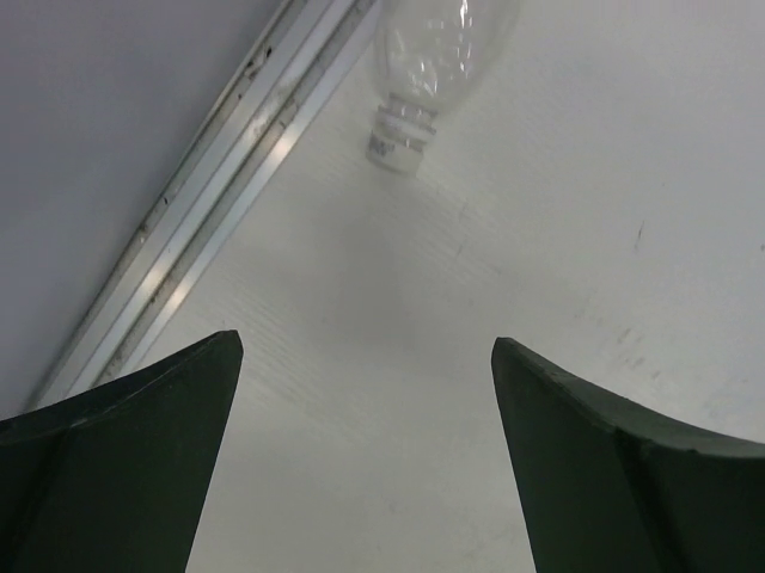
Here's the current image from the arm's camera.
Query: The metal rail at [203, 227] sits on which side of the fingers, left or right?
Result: left
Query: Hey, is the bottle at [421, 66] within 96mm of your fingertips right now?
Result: nope
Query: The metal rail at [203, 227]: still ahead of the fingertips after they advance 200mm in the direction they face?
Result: nope
